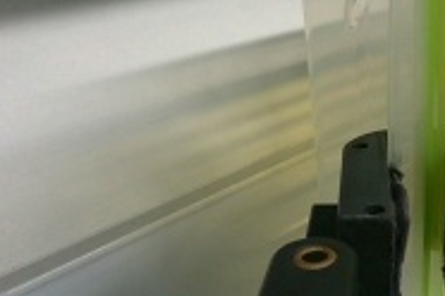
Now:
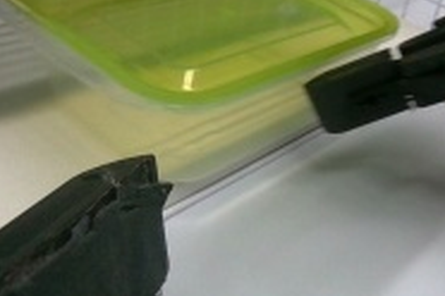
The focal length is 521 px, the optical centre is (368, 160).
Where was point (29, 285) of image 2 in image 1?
on the gripper
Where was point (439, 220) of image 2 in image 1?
out of view
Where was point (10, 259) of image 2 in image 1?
on the gripper
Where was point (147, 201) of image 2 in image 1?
on the gripper
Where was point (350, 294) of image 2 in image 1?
out of view
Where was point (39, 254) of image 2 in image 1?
on the gripper
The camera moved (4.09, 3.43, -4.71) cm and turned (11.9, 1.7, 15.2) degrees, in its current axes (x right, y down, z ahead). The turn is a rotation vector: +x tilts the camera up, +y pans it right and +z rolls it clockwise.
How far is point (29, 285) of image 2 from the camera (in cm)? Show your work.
Same point in image 1: it moves with the camera, so can't triangulate
Depth ≈ 5.6 cm
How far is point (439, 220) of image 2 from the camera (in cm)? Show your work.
Same point in image 1: out of view, so can't triangulate
Depth ≈ 25.2 cm
